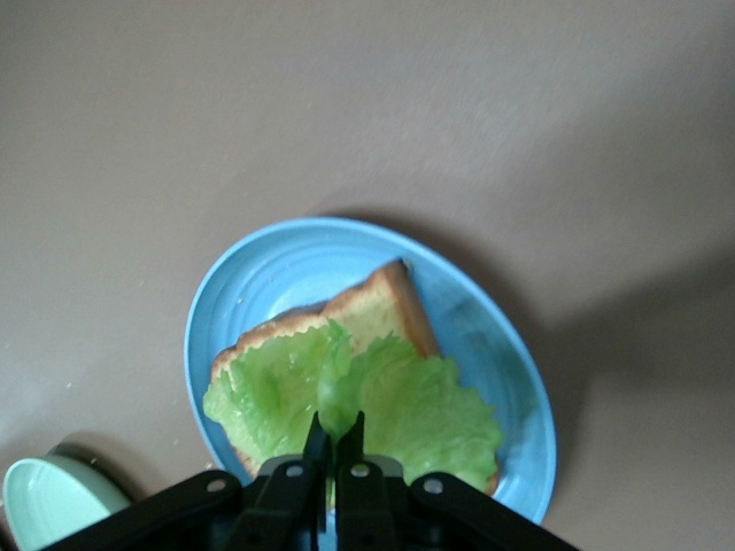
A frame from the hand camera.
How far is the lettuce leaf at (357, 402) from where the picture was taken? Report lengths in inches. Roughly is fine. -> 6in.
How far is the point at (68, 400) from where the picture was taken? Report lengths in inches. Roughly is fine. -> 14in.
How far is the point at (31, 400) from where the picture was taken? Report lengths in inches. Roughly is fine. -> 15in.
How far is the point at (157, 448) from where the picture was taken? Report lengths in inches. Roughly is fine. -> 13in.
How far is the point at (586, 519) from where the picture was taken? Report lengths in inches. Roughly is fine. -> 8in.
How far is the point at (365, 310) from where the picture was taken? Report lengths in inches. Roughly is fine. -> 8in.
